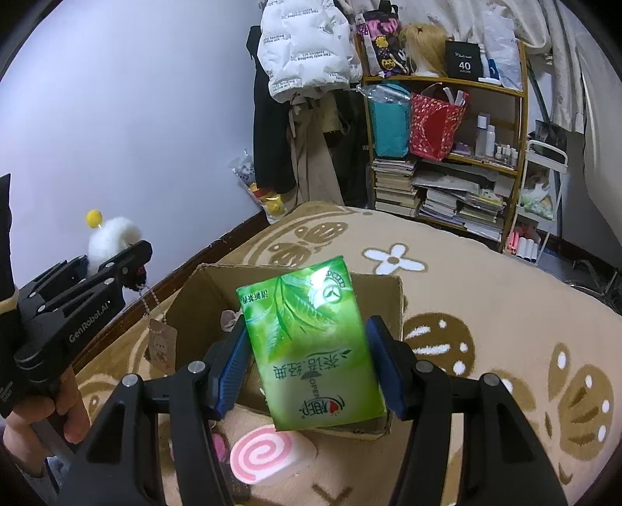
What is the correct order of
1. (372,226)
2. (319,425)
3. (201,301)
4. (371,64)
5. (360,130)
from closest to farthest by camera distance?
(319,425), (201,301), (372,226), (371,64), (360,130)

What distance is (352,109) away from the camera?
1.022 meters

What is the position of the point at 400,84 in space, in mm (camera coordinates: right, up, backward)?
(367, 710, -741)

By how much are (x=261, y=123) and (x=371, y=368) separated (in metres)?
1.087

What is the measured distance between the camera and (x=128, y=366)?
307mm

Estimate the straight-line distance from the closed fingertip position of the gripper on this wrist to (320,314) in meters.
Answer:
0.036

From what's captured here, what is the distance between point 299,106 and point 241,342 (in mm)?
1036

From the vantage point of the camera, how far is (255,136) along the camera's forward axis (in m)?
0.987

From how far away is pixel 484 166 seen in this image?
0.715 meters

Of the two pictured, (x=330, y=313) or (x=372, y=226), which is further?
(x=372, y=226)

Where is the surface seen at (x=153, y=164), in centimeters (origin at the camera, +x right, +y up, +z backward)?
(-70.4, 41.9, -84.7)

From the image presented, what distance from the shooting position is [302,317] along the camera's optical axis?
3.81 inches

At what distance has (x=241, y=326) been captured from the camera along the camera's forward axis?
101 mm

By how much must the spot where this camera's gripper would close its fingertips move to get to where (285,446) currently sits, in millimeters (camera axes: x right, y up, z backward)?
(-23, -134, -39)

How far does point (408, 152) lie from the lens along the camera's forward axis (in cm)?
88.6

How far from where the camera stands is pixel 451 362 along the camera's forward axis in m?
0.238

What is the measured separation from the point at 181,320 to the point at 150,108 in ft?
3.368

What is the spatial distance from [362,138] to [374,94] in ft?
0.961

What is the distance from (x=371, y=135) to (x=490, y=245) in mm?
749

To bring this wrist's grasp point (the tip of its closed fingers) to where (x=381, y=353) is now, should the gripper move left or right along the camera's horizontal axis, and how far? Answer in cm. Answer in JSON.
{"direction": "right", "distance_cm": 2.7}

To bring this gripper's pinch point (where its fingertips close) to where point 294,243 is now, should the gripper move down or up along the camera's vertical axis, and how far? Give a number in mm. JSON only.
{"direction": "up", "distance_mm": 68}

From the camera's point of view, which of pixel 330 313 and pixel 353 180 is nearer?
pixel 330 313

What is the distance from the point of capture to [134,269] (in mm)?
147

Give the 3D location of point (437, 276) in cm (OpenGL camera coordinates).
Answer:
(20.5, -3.0, -34.7)

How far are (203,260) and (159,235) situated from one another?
29.6cm

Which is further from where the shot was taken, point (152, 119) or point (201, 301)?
point (152, 119)

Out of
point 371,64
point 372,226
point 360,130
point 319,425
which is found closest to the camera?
point 319,425
